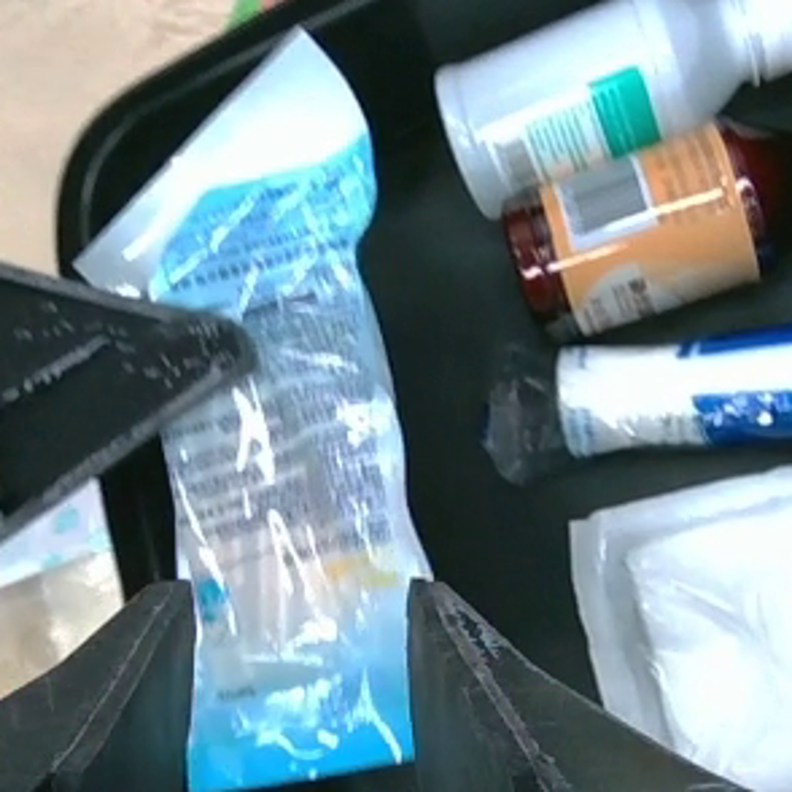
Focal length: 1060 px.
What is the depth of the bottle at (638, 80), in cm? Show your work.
Actual span ≈ 3.8 cm
Endpoints: (605, 4), (662, 135)
Span in pixels = √((662 − 605)² + (135 − 4)²) = 143 px
Distance from the camera = focal length × actual span ÷ span in pixels = 1060 × 3.8 ÷ 143 = 28.2 cm
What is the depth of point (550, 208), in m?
0.28
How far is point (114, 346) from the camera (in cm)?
24.0
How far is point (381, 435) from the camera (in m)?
0.24
